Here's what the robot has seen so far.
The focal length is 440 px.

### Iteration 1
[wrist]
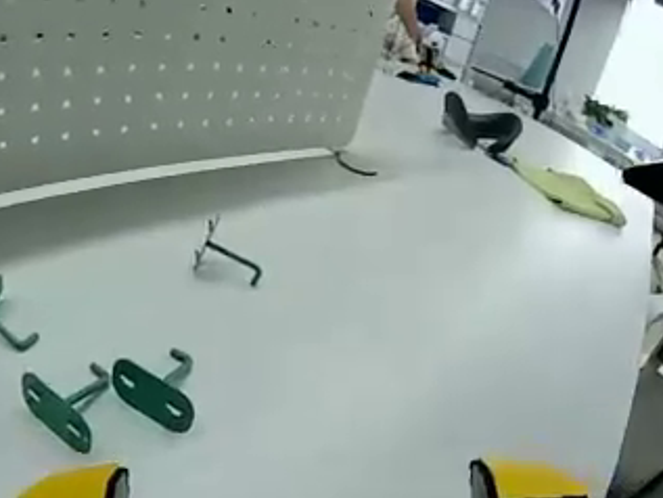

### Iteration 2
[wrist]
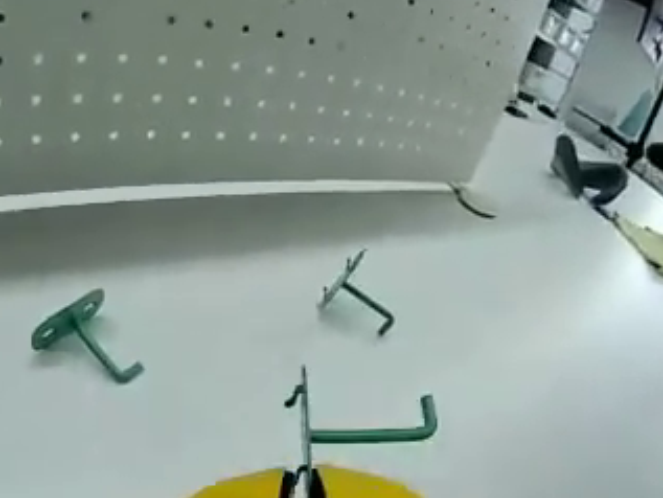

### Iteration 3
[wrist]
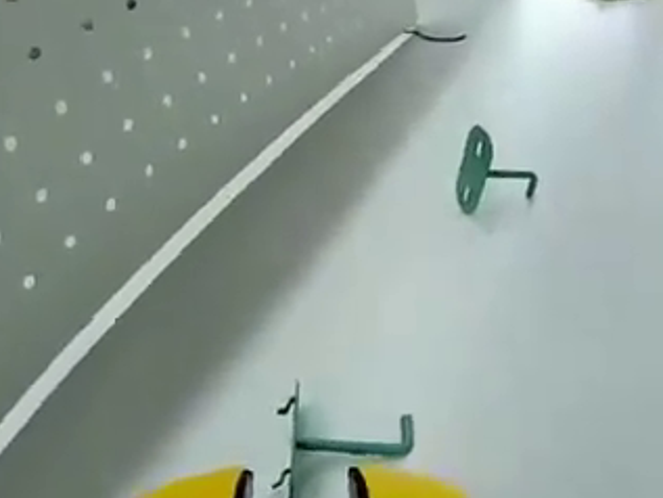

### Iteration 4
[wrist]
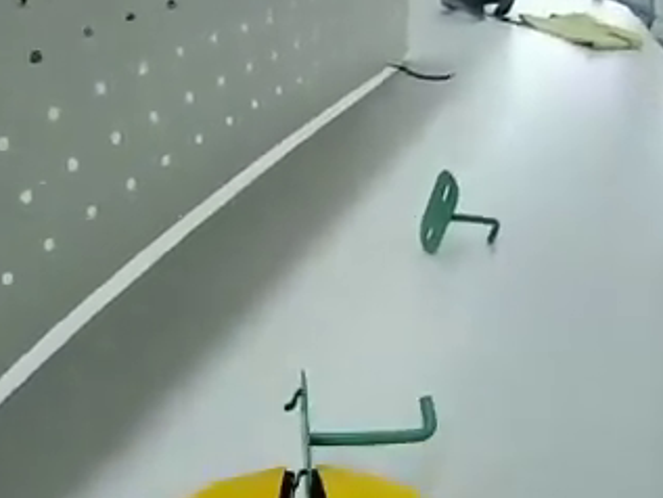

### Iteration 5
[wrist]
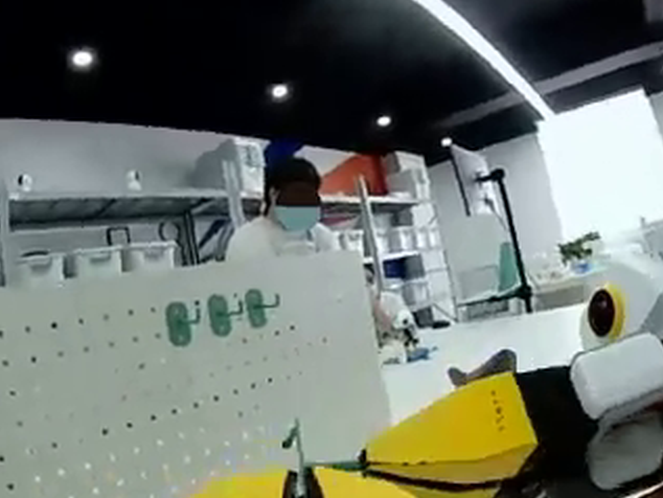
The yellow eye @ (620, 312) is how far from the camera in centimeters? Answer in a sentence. From the viewpoint of this photo, the yellow eye @ (620, 312) is 16.7 cm away.
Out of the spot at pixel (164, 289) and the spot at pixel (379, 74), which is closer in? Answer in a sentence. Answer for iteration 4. When the spot at pixel (164, 289) and the spot at pixel (379, 74) are compared by distance to the camera, the closer is the spot at pixel (164, 289).
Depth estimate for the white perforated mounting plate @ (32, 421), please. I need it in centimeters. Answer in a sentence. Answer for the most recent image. In camera coordinates, the white perforated mounting plate @ (32, 421) has a depth of 28.8 cm.
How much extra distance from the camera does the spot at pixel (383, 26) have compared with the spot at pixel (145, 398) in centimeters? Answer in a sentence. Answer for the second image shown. The depth offset of the spot at pixel (383, 26) relative to the spot at pixel (145, 398) is 13.7 cm.
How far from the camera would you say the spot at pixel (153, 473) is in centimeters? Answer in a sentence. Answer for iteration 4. The distance from the camera to the spot at pixel (153, 473) is 14.2 cm.
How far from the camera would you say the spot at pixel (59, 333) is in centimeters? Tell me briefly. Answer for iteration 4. The depth of the spot at pixel (59, 333) is 19.0 cm.
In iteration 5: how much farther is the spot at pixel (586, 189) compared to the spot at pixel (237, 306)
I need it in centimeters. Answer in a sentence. The camera's distance to the spot at pixel (586, 189) is greater than its distance to the spot at pixel (237, 306) by 449.9 cm.
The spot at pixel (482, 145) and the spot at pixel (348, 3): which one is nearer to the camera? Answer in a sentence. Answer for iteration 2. When the spot at pixel (482, 145) and the spot at pixel (348, 3) are compared by distance to the camera, the closer is the spot at pixel (348, 3).
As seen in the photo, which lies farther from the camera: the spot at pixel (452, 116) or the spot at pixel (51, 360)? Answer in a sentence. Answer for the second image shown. Checking the spot at pixel (452, 116) against the spot at pixel (51, 360), the farther from the camera turns out to be the spot at pixel (452, 116).
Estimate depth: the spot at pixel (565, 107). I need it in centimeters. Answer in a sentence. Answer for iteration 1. The range from the camera to the spot at pixel (565, 107) is 313.4 cm.
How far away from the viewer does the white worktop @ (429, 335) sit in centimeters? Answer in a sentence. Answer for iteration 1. The camera is separated from the white worktop @ (429, 335) by 29.4 cm.
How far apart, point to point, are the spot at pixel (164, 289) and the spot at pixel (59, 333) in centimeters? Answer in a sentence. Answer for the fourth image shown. The spot at pixel (164, 289) and the spot at pixel (59, 333) sit about 6.1 cm from each other.
